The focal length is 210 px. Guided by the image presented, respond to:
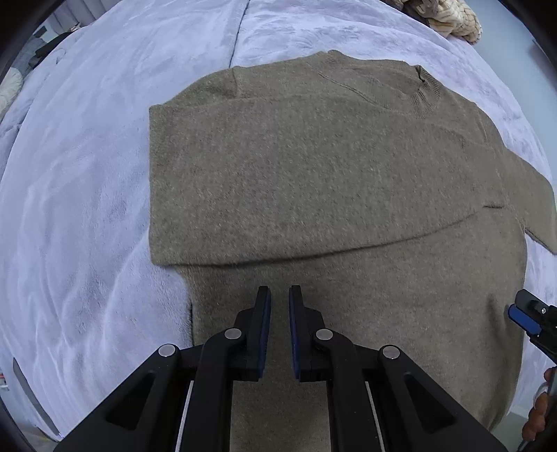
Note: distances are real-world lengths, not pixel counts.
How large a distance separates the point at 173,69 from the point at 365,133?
0.750ft

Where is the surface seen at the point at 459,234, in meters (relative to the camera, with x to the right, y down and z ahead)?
(0.170, -0.001, 0.151)

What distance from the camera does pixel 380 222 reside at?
146 mm

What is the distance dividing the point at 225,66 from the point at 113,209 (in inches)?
7.41

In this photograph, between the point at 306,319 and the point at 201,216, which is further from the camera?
the point at 201,216

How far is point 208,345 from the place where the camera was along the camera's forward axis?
0.219 feet

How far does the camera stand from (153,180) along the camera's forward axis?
0.15 meters

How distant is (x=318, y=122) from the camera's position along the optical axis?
0.16m

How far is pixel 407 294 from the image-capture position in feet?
0.47

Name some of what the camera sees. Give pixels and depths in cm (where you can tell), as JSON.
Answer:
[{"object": "lavender blanket", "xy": [87, 208]}, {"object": "olive-brown knitted sweater", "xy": [313, 173], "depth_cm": 15.1}]

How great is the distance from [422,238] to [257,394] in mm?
184

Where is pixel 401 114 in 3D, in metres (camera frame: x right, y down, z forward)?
(0.123, -0.122, 0.166)

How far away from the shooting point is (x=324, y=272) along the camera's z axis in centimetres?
14.5

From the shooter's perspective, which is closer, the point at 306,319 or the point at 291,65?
the point at 306,319

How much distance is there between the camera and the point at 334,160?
0.507ft

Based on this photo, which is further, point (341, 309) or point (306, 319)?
point (341, 309)

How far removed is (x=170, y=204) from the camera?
0.14m

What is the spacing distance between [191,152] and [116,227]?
0.09 meters
